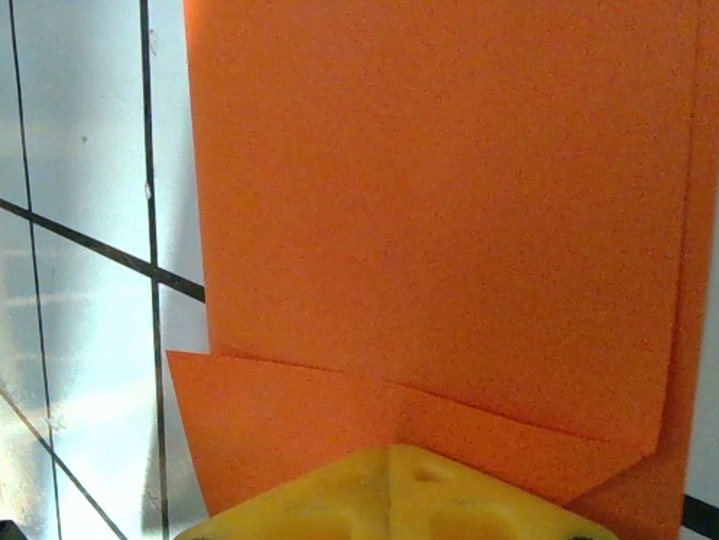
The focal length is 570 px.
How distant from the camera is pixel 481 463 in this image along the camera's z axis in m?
0.08

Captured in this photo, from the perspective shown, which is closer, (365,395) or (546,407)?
(546,407)

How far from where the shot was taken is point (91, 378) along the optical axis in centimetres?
19.5

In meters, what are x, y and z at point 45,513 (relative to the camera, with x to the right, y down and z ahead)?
(-0.144, 0.111, 0.264)

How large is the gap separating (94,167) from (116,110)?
0.02 metres

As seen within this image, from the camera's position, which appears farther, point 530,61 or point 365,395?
point 365,395

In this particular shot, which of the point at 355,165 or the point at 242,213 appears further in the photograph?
the point at 242,213

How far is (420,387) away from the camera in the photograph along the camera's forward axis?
3.50 inches

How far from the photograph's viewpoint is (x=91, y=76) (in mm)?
160

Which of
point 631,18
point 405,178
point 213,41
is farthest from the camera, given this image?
point 213,41

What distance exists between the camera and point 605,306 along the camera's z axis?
2.62 inches

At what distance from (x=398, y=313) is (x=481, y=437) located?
0.073ft

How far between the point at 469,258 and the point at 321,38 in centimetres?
4.4

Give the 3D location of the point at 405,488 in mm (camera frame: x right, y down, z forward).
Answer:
(6, 29, 75)

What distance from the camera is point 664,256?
6.1 centimetres

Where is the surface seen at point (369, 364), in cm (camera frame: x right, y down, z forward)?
(0.2, 1.6, 9.6)

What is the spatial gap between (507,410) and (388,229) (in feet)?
0.10

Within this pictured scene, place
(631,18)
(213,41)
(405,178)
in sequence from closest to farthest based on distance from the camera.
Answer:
1. (631,18)
2. (405,178)
3. (213,41)

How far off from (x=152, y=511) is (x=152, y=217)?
91mm

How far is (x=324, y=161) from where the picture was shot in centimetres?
9.7

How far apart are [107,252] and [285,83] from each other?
0.314 ft

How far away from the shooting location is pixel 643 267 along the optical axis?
0.206 ft

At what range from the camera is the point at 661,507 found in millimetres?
65
